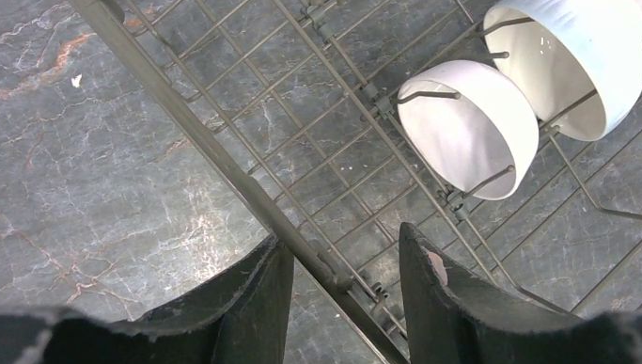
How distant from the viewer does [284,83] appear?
0.35 m

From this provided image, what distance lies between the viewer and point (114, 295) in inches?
13.46

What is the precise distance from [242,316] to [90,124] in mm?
314

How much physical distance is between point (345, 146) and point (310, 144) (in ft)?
0.10

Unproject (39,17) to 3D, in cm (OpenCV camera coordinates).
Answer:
(-21.6, -12.7, 32.6)

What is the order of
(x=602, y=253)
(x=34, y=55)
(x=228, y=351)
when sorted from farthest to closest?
(x=602, y=253) → (x=34, y=55) → (x=228, y=351)

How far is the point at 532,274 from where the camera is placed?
388 millimetres

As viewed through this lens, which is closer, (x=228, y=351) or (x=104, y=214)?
(x=228, y=351)

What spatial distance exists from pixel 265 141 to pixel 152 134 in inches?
3.55

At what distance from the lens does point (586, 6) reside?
229 millimetres

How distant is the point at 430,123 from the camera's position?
303 millimetres

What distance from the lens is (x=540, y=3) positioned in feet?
0.78

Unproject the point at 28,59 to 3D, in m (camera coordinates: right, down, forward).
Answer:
(-0.224, -0.094, 0.326)

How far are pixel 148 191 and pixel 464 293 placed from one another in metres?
0.31

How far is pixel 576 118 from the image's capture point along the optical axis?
27.8 cm

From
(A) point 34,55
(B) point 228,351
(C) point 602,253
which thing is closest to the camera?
(B) point 228,351

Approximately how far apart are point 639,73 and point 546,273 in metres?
0.22

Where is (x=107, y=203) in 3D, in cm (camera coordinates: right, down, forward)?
(-17.1, 1.7, 33.8)

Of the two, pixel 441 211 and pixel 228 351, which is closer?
pixel 228 351

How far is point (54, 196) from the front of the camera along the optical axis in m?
0.33

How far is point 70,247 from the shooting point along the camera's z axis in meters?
0.34

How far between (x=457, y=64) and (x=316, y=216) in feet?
0.57

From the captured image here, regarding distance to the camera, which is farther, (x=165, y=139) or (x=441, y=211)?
(x=441, y=211)
